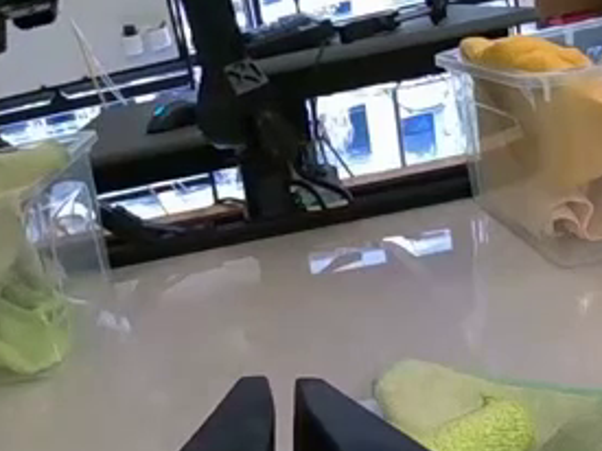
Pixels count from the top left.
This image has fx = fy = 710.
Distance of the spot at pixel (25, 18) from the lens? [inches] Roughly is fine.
21 in.
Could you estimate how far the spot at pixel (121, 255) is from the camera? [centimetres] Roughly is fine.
75 cm.
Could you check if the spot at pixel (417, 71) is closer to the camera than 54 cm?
No.
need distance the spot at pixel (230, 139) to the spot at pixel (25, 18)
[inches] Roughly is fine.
9 in.
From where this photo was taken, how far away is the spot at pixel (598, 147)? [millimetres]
540 mm.
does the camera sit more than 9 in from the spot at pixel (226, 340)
Yes.
